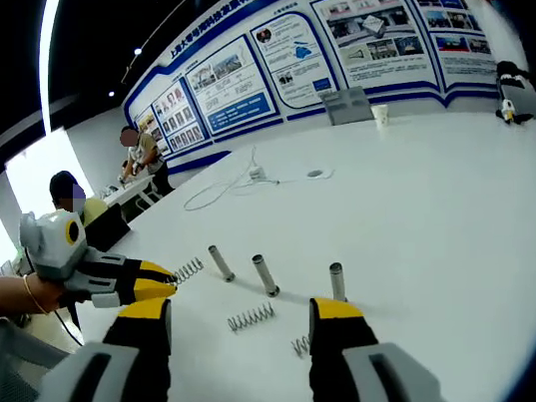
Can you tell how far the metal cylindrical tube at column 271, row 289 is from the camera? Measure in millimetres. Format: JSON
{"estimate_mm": 227}
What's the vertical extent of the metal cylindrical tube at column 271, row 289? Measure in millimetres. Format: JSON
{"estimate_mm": 57}
